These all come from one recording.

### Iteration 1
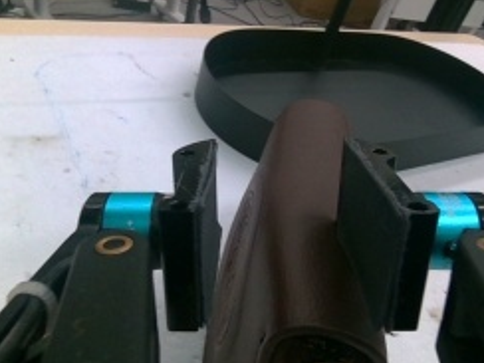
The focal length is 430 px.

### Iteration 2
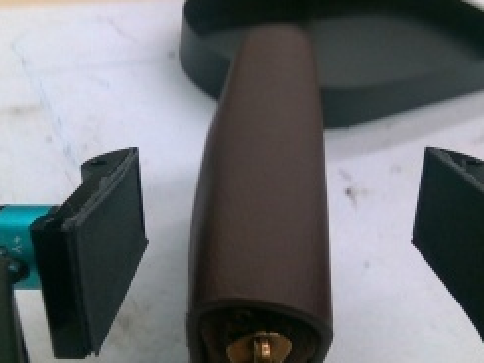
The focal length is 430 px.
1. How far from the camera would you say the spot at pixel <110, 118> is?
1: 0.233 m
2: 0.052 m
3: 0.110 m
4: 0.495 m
1: 0.233 m
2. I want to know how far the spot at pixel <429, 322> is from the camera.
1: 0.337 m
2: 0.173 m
2: 0.173 m
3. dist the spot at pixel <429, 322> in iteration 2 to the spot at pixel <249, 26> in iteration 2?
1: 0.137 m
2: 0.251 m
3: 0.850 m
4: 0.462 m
2: 0.251 m
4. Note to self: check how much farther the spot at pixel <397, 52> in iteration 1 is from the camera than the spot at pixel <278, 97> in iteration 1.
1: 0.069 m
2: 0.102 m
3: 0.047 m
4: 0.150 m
2: 0.102 m
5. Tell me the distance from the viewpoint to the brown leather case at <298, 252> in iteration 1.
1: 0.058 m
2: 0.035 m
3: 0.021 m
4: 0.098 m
4: 0.098 m
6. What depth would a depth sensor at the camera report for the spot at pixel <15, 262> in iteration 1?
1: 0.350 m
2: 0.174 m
2: 0.174 m
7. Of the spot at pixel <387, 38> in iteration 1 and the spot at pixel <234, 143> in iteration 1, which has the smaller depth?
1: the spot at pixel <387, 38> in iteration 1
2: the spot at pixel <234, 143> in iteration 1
2: the spot at pixel <234, 143> in iteration 1
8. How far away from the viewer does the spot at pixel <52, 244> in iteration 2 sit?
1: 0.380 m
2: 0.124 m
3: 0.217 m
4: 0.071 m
4: 0.071 m
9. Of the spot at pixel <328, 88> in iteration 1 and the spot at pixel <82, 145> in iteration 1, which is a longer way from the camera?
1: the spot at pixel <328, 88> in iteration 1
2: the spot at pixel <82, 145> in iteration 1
1: the spot at pixel <328, 88> in iteration 1
